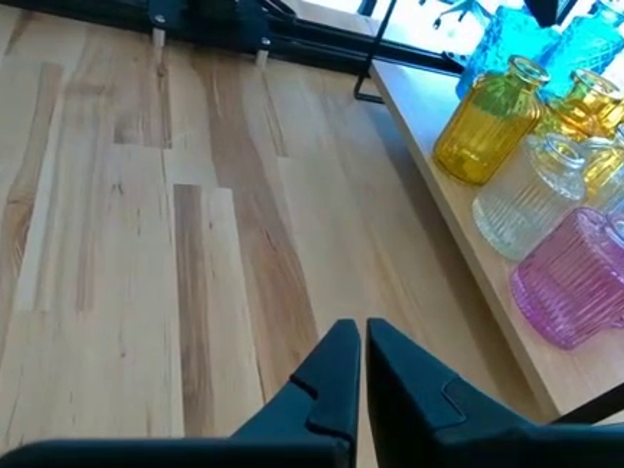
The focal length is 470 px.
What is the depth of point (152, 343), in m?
0.266
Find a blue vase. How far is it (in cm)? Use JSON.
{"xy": [588, 48], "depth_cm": 43.6}
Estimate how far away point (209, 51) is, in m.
0.490
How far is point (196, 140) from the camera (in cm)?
39.2
